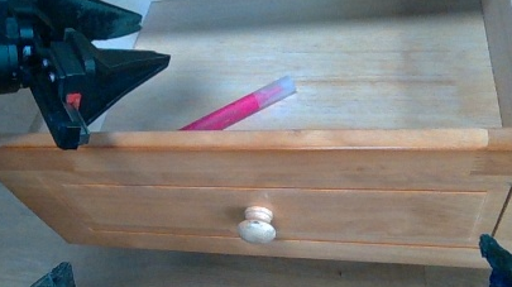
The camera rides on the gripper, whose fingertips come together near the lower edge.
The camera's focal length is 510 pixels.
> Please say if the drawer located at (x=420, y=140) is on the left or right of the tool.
right
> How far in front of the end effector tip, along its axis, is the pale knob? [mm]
176
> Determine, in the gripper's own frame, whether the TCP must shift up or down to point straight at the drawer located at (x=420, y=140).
down
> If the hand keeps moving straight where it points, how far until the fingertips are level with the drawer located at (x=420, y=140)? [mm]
148
